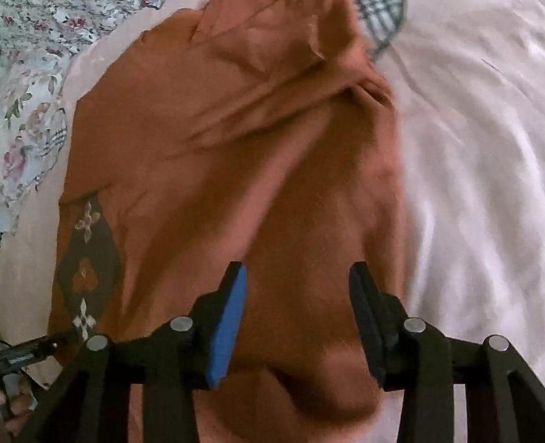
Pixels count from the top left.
Query: From the camera, how far is the spot at pixel (514, 147)? (Unit: m) Just the number.
Result: 0.133
Query: Determine whether the spot at pixel (310, 268) or the spot at pixel (188, 1) is closer to the camera.
Result: spot at pixel (310, 268)
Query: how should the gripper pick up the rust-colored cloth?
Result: pinch an edge and lift gently
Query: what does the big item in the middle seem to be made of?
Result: it looks like it's made of soft woven fabric.
Query: Between the spot at pixel (425, 283) and the rust-orange shirt at pixel (228, 147), which is nearer the lens?
Result: spot at pixel (425, 283)
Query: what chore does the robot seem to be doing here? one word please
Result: folding
